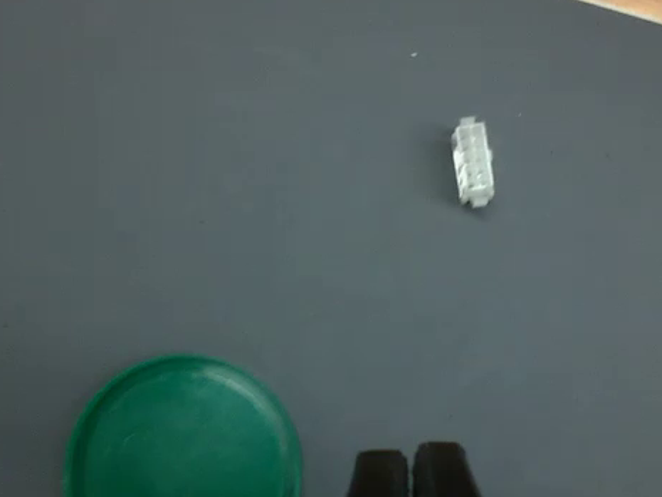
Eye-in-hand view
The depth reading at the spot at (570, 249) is 12 inches.
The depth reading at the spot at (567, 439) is 12 inches.
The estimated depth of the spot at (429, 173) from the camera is 13 inches.
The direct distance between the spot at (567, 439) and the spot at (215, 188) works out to 6 inches.
